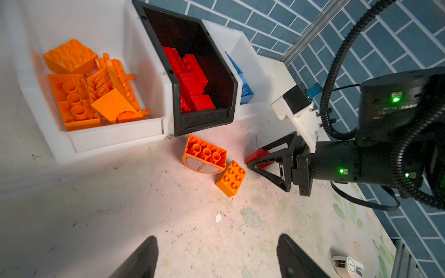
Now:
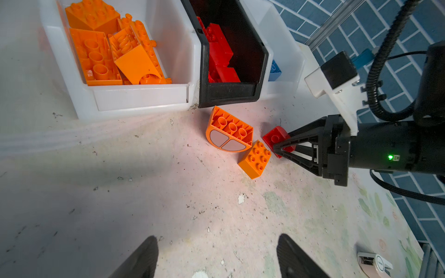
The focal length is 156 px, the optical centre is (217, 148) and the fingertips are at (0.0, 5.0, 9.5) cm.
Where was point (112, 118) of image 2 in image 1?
[90, 156]
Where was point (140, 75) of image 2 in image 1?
[116, 113]
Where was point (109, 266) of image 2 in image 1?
out of view
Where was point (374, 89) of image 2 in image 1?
[326, 114]
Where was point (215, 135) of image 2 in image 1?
[190, 161]
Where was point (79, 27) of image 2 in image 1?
[57, 71]
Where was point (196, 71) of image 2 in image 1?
[169, 106]
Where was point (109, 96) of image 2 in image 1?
[86, 138]
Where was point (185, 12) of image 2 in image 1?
[156, 55]
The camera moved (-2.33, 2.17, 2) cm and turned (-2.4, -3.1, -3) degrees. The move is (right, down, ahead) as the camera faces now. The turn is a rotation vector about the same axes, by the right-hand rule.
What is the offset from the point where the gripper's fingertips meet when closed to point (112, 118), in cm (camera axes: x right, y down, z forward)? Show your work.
Same point in image 1: (90, 156)
Lens distortion: small, but non-square pixels can throw off triangulation
Depth by eye ~ 14.9 cm
Right of the camera ~ -10.0 cm
Down from the camera ~ -2.7 cm
Offset = (right, down, depth) - fingertips = (-10.0, -2.7, 14.9) - (0.0, 5.0, 9.5) = (-10.0, -7.7, 5.4) cm
Between the fingers? no
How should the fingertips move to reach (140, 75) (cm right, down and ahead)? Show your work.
Same point in image 1: (116, 113)
Lens distortion: small, but non-square pixels can throw off triangulation
Depth by eye ~ 17.5 cm
Right of the camera ~ -8.7 cm
Down from the camera ~ -7.7 cm
Offset = (right, down, depth) - fingertips = (-8.7, -7.7, 17.5) - (0.0, 5.0, 9.5) = (-8.7, -12.7, 8.0) cm
Between the fingers? no
